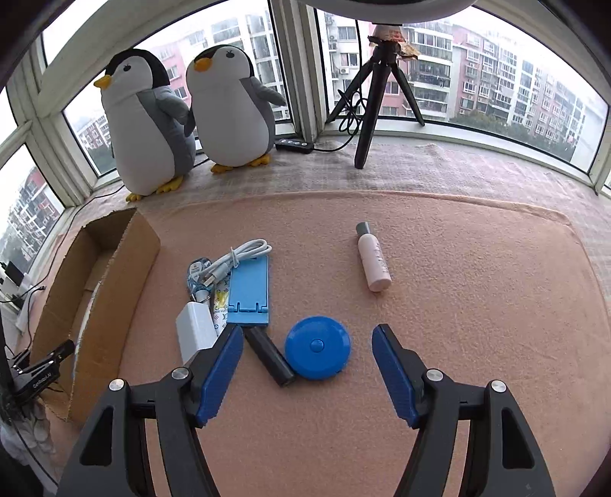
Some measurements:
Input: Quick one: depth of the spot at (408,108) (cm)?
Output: 34.5
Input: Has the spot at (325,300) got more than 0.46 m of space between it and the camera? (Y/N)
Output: N
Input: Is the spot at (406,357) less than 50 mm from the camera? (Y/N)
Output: N
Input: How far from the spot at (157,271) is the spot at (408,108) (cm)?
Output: 49.4
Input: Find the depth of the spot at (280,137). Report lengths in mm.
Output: 395
